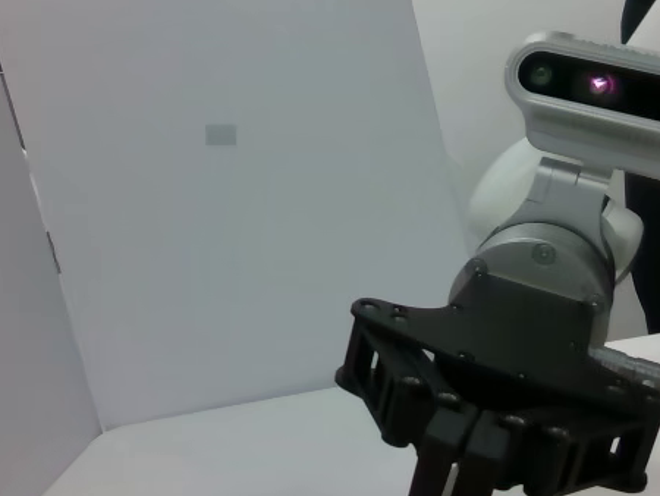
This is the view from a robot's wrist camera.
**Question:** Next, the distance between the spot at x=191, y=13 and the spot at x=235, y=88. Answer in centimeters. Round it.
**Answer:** About 8 centimeters apart.

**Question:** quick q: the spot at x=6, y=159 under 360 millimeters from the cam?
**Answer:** no

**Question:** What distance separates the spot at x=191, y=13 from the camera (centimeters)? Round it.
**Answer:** Roughly 86 centimeters from the viewpoint.

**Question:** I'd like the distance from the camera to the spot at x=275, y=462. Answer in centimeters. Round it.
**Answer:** Roughly 74 centimeters.

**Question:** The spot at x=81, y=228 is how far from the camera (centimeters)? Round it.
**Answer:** It's 91 centimeters away.

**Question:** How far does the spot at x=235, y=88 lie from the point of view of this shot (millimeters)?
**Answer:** Looks like 870 millimeters.

